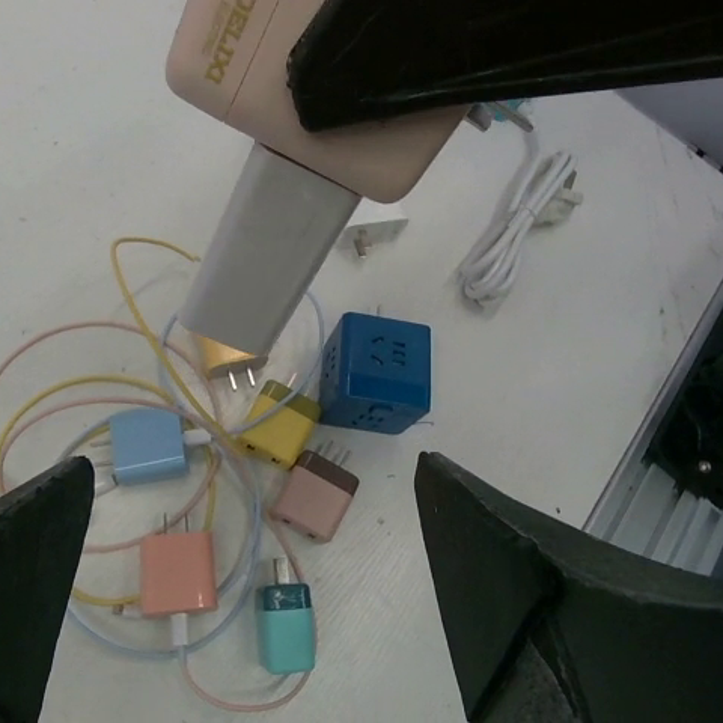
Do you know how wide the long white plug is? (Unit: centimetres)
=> 2.6
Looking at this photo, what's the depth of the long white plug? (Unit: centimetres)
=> 14.3
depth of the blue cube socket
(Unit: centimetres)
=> 36.1
